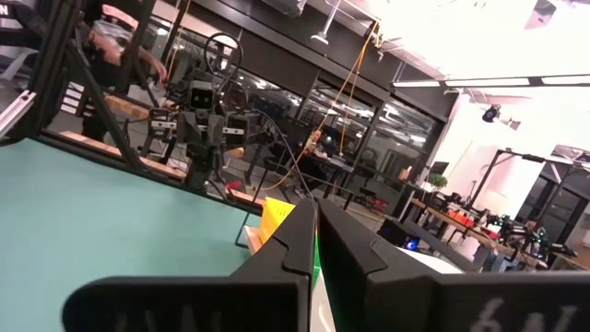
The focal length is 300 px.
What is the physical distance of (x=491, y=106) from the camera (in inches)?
160.00

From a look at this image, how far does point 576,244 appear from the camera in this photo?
349.7 cm

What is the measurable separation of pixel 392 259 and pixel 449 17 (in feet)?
12.257

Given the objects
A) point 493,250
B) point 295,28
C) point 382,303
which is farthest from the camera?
point 295,28

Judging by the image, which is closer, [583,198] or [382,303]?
[382,303]

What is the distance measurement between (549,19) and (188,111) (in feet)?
10.459

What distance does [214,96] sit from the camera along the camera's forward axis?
589 millimetres

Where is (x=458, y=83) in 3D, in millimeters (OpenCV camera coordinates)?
(2142, -1048, 3848)

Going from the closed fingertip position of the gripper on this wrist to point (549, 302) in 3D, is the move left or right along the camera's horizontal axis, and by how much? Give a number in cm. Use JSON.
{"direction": "right", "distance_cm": 2.1}

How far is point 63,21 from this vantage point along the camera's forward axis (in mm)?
585

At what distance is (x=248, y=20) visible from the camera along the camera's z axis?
3685 mm

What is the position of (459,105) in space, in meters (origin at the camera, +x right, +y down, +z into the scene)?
(2.387, -0.845, 4.268)

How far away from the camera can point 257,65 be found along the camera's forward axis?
12.492 ft

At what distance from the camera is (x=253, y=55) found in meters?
3.780

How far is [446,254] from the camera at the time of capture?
10.628 feet

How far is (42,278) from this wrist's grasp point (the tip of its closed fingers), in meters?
0.359

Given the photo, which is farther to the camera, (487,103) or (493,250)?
(487,103)

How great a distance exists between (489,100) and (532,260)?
2.223 meters

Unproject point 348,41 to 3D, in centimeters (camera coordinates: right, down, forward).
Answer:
(75.1, -164.2, 400.8)

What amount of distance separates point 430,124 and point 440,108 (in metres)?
0.257

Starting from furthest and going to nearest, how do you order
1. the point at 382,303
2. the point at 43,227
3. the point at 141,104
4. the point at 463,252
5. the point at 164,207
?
the point at 463,252 > the point at 141,104 > the point at 164,207 > the point at 43,227 > the point at 382,303

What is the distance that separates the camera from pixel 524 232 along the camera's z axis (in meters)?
2.990

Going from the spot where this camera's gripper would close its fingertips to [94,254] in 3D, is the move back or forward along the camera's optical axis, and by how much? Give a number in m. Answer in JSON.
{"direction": "forward", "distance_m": 0.274}

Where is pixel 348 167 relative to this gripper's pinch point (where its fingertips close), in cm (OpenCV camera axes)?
(77.1, 2.0, 415.6)

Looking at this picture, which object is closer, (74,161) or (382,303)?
(382,303)

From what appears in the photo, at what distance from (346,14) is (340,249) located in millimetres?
4359

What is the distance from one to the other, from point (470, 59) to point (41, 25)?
4061 mm
